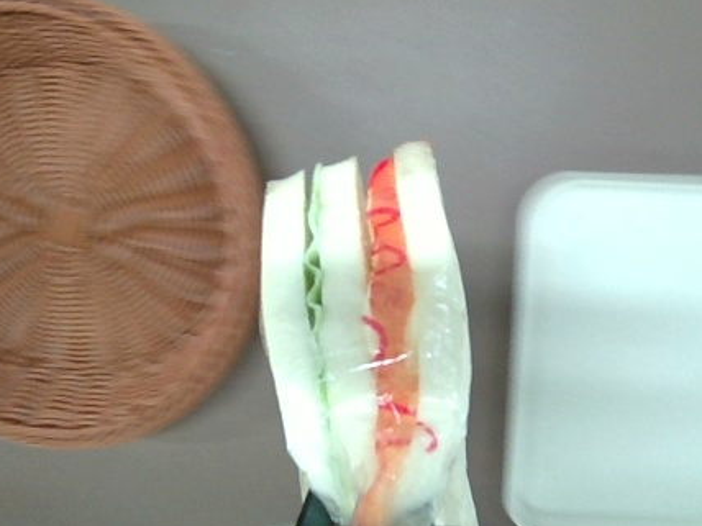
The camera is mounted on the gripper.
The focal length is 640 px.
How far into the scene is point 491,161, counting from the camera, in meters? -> 0.427 meters.
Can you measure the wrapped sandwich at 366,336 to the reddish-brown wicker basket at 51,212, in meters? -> 0.386 meters.
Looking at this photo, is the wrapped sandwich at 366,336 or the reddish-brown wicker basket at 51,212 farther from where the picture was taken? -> The reddish-brown wicker basket.
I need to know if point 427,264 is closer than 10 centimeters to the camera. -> No.
